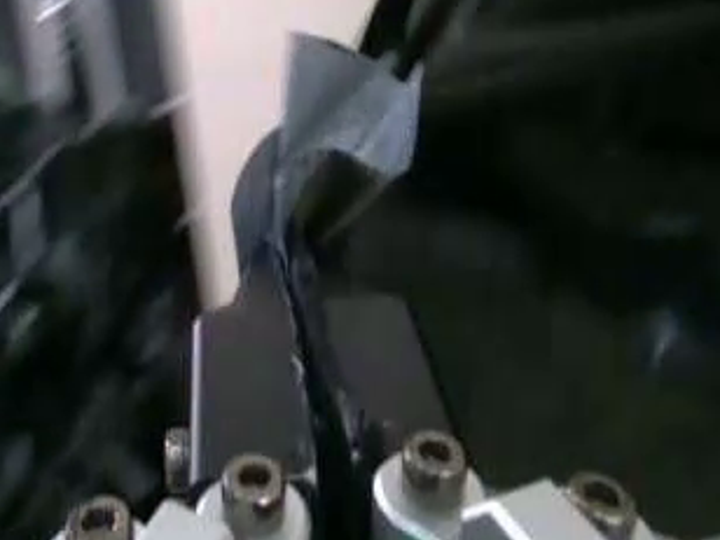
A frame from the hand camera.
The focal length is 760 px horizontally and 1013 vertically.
Query: Give me the range from the camera to the surface at (85, 265).
Result: approx. 76.3 centimeters
Query: How far from the surface at (85, 265) is the surface at (17, 480)?
Result: approx. 18.5 centimeters
Query: what is distance between the surface at (209, 80) and the surface at (230, 31)
Result: approx. 4.8 centimeters
Query: What depth would a depth sensor at the camera report for the surface at (230, 31)?
Result: approx. 68.1 centimeters
Query: How much distance separates the camera from the surface at (17, 480)?
Result: approx. 66.2 centimeters
